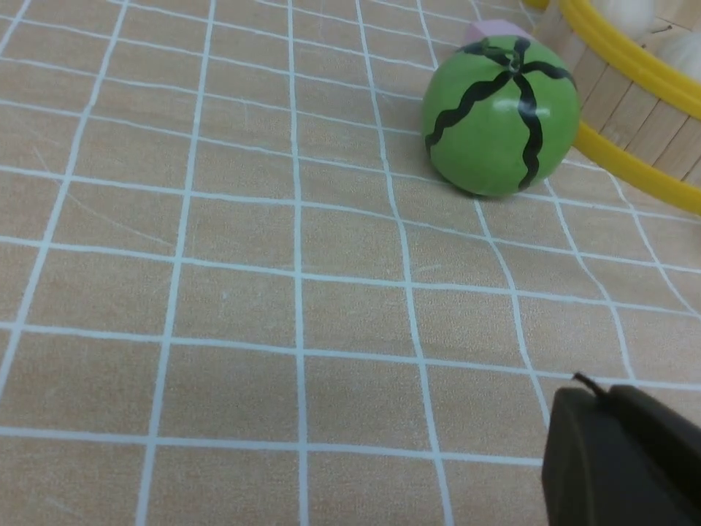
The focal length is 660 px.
The point at (289, 204) to the point at (530, 285), how far (centimeters)?

11.7 cm.

What is the distance between the point at (566, 424) and the point at (199, 42), measured point to point (centimeters)?

32.9 cm.

does the point at (510, 412) sit closer to the lens than the point at (401, 249) does

Yep.

